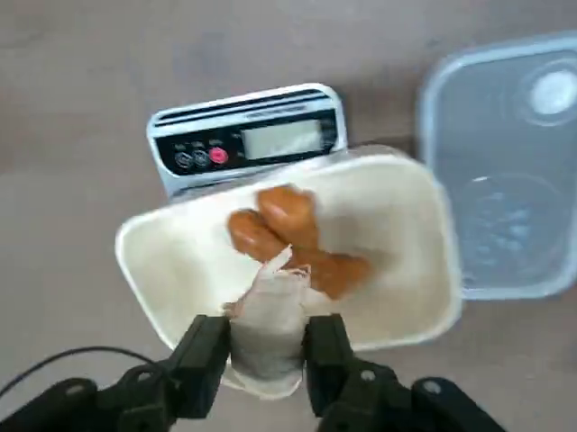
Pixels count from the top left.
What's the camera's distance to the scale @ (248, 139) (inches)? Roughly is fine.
Around 10 in.
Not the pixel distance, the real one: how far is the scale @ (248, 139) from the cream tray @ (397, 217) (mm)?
Around 118 mm.
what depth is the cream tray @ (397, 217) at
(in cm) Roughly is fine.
Around 21 cm.
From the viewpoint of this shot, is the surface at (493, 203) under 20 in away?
Yes.
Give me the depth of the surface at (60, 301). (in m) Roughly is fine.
Around 0.39 m.
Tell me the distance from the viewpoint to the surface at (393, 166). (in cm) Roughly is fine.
Around 18 cm.
